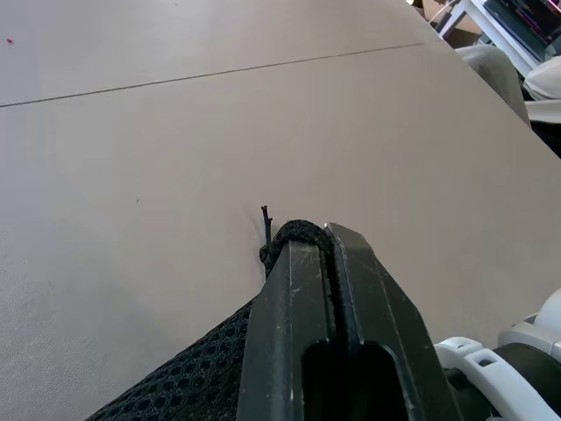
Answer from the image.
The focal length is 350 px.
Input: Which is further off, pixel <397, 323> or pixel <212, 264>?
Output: pixel <212, 264>
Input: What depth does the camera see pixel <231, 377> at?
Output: ~76 millimeters
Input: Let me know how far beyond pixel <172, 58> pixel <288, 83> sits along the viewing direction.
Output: ~50 millimeters
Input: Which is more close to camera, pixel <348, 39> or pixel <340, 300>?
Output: pixel <340, 300>
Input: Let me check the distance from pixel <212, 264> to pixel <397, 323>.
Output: ~130 millimeters
